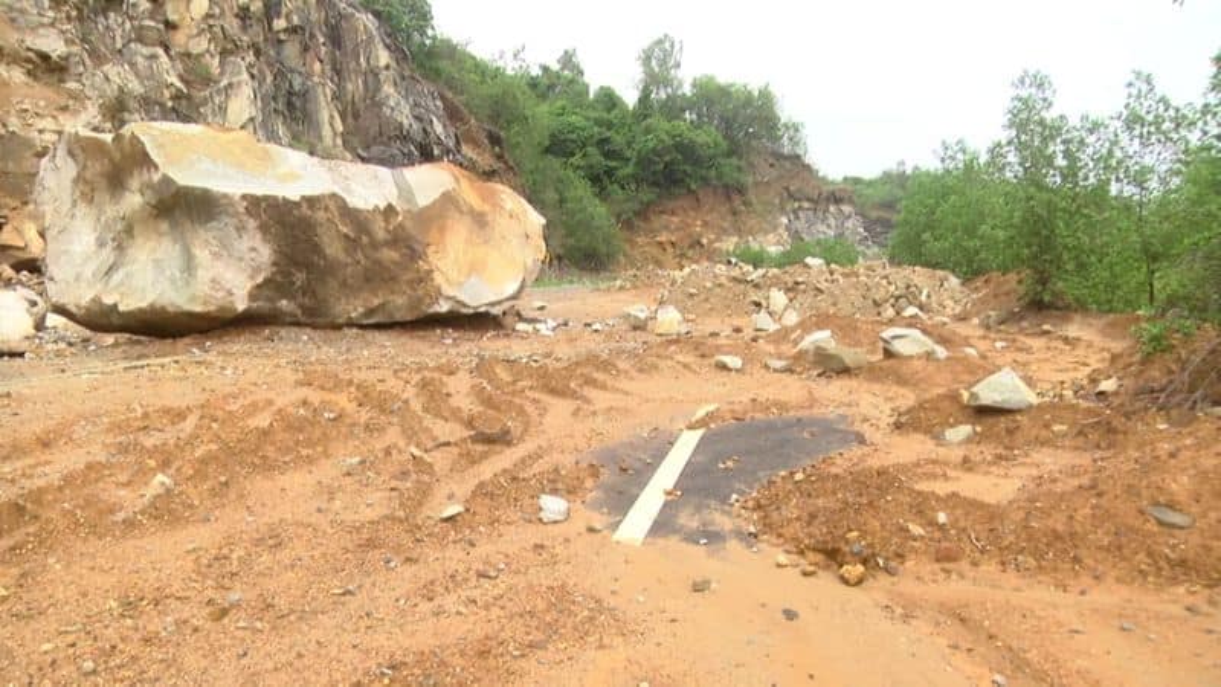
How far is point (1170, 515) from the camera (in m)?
3.18
